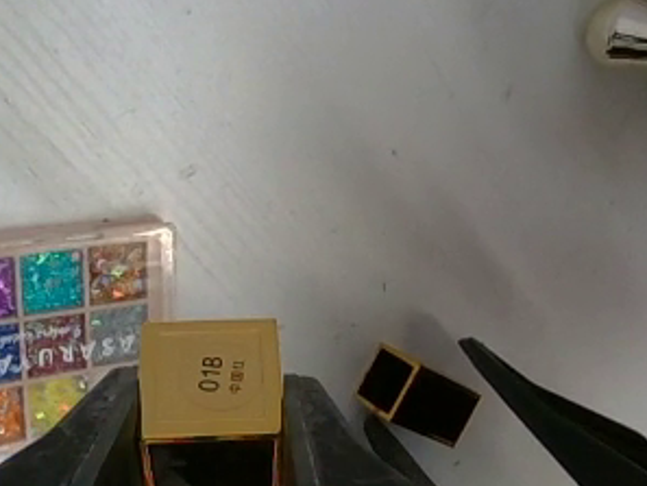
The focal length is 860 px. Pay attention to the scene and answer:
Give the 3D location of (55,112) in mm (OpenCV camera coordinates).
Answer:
(-72, -35, 226)

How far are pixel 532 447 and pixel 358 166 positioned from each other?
168mm

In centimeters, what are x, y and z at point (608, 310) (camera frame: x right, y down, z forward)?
(12.3, 3.0, 38.0)

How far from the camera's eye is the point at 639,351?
0.40 meters

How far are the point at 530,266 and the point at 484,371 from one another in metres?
0.06

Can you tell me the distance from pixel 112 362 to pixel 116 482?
0.487 feet

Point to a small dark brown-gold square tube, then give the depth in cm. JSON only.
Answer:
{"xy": [210, 458], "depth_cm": 13.0}

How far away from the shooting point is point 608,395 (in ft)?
1.31

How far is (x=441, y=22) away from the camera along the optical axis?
290 mm

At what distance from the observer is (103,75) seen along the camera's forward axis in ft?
0.76

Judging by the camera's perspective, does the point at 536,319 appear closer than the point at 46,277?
No

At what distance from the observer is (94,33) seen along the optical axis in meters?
0.23

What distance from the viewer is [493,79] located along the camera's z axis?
0.31 meters

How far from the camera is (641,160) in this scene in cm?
36.5

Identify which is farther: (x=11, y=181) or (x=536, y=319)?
(x=536, y=319)

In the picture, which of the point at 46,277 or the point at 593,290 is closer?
the point at 46,277

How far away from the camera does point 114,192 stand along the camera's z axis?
9.50 inches

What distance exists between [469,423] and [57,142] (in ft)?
0.68
